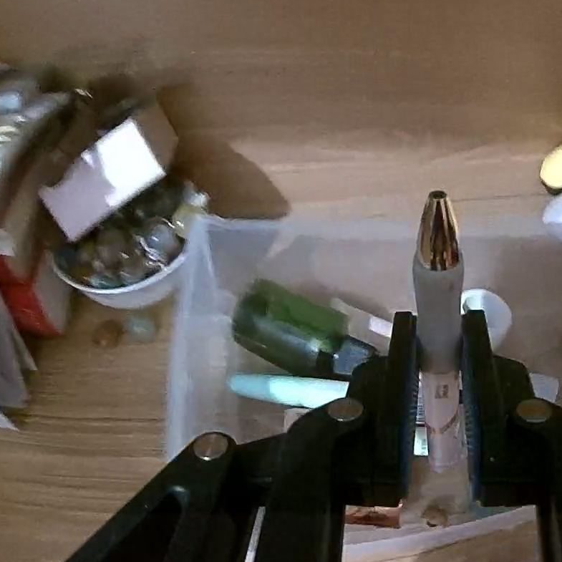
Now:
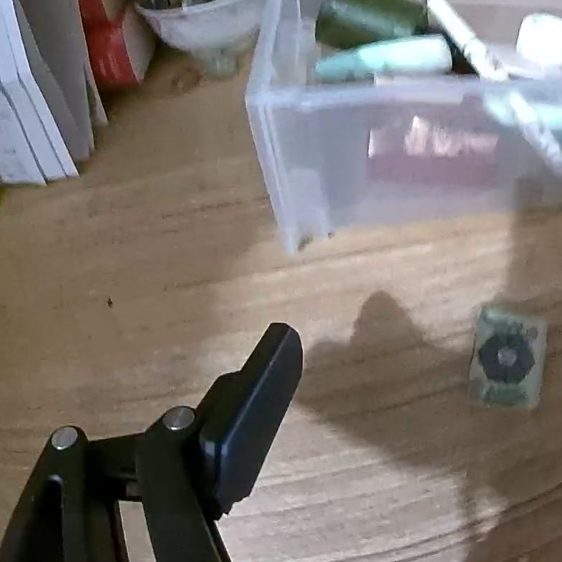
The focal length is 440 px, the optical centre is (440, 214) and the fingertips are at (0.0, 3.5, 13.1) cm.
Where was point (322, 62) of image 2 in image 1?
[236, 378]
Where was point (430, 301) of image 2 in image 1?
out of view
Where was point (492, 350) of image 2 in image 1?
out of view
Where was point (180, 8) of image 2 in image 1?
[90, 283]
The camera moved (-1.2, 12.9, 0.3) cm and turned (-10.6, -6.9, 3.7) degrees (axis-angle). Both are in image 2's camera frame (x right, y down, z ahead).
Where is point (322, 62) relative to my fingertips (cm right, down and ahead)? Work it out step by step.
Same point in image 1: (236, 378)
Lens distortion: too large to triangulate
Depth by eye ~ 21.9 cm
Right of the camera ~ -6.3 cm
Down from the camera ~ -8.1 cm
Offset = (right, down, depth) - fingertips = (-6.3, -8.1, 21.9) - (0.0, 3.5, 13.1) = (-6.3, -11.6, 8.8) cm
Between the fingers? no
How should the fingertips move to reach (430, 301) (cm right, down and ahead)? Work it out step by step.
Same point in image 1: out of view, so can't triangulate
Depth by eye ~ 16.8 cm
Right of the camera = (x - centre x) * depth / focal length = (430 - 440) * 16.8 / 440 = -0.4 cm
Down from the camera = (y - centre y) * depth / focal length = (301 - 214) * 16.8 / 440 = 3.3 cm
Offset = (right, down, depth) - fingertips = (-0.4, 3.3, 16.8) - (0.0, 3.5, 13.1) = (-0.4, -0.2, 3.7) cm
Between the fingers? no
